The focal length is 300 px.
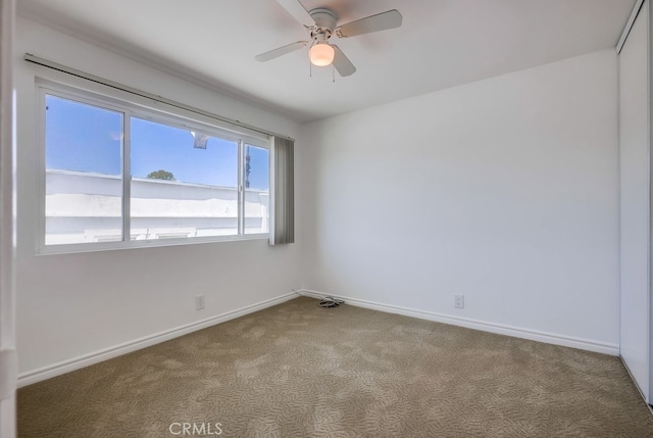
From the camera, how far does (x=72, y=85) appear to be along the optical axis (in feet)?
7.09

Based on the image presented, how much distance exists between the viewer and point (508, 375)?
2.08m

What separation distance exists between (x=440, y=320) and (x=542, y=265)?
1072 mm

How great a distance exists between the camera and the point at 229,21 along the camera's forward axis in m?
2.03

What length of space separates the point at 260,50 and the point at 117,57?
1143 mm

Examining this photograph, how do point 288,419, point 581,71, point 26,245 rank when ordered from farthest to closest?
point 581,71, point 26,245, point 288,419

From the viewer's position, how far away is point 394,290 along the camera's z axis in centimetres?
343

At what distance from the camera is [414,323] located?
10.2 feet

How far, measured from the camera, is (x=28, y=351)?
197 cm

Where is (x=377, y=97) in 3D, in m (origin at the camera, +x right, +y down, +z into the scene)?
(0.55, -1.32, 3.28)

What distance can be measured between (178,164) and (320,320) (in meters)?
2.13

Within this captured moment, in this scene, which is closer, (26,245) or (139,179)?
(26,245)

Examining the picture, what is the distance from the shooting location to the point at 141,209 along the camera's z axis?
261 centimetres

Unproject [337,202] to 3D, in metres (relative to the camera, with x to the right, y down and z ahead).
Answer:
(0.14, -0.21, 3.89)

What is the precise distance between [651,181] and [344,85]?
237 cm

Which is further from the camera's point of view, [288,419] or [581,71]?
[581,71]

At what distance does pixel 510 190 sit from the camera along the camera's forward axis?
2.75 meters

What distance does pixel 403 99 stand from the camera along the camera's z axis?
3.33 m

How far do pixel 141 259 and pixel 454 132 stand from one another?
3146mm

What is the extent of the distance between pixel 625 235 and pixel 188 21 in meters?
3.43

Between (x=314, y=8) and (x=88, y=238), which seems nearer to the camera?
(x=314, y=8)

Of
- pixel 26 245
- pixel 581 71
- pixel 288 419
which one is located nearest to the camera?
pixel 288 419

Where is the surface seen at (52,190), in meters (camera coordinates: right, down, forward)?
(-1.94, -0.20, 2.13)
